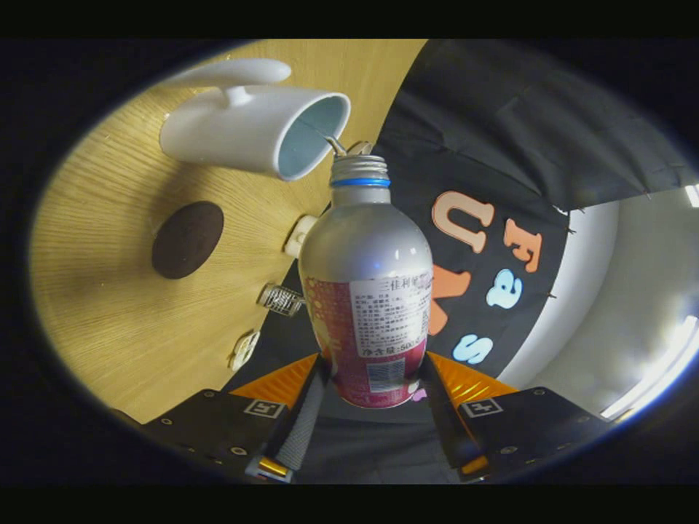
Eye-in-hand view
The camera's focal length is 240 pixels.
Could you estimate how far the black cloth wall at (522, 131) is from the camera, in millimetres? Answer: About 621 millimetres.
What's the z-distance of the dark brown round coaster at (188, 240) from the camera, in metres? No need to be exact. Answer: About 0.23 metres.
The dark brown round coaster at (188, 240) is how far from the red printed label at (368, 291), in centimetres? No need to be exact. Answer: About 24 centimetres.
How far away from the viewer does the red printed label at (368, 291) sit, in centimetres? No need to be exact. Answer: About 9 centimetres.
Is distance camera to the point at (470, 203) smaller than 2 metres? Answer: Yes.
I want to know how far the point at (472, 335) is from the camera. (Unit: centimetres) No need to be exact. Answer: About 91 centimetres.
